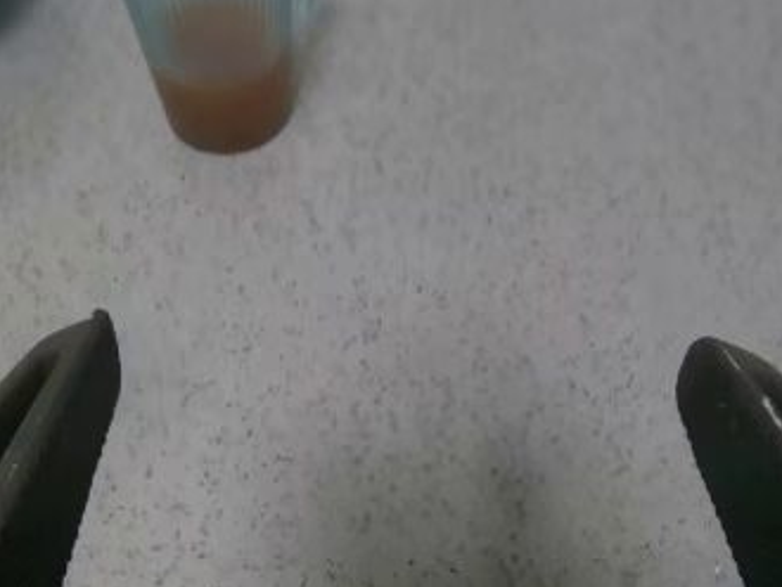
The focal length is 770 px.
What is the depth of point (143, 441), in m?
0.350
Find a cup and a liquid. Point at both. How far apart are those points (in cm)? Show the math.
Cup: pixel (219, 3), depth ≈ 33.7 cm
Liquid: pixel (228, 98), depth ≈ 38.8 cm
Difference across the image ≈ 2.3 cm
Depth difference = 38.8 - 33.7 = 5.1 cm
Straight-line distance = √(difference across the image² + depth difference²) = √(2.3² + 5.1²) = 5.6 cm
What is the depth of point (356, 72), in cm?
45.0
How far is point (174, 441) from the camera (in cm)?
34.9
